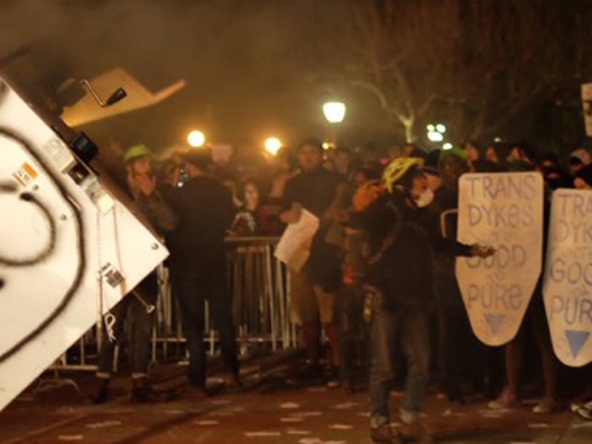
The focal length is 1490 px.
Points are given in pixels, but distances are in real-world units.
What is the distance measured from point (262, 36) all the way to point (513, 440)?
14469mm

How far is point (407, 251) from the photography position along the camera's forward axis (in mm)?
9525

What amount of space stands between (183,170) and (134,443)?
3202 mm

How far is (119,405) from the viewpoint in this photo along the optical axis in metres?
12.0

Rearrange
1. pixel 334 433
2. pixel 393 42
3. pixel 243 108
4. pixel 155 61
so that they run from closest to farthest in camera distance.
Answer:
pixel 334 433, pixel 155 61, pixel 243 108, pixel 393 42

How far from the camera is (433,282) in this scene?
34.3ft

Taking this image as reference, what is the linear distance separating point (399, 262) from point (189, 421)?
241cm

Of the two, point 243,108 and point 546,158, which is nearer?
point 546,158

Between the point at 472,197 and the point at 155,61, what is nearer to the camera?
the point at 472,197

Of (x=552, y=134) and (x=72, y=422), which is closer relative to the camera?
(x=72, y=422)

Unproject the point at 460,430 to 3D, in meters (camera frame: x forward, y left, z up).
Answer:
(10.18, -1.12, -1.42)

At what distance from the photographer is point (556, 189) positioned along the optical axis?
11358 millimetres

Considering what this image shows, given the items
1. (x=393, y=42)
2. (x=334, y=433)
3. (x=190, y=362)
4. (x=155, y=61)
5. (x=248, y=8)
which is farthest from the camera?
(x=393, y=42)

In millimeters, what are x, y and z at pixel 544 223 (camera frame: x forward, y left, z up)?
(10993, -1829, -11)

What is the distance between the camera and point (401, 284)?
9504 millimetres

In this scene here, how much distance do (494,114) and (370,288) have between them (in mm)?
35826

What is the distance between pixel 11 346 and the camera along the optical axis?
496 centimetres

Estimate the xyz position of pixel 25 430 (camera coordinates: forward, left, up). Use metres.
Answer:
(10.68, 1.94, -1.50)

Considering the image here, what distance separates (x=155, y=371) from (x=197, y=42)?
4.99 m

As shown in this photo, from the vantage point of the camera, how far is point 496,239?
36.1 feet

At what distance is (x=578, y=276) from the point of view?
424 inches

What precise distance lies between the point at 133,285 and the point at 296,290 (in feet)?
27.3

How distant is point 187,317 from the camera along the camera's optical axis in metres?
12.5
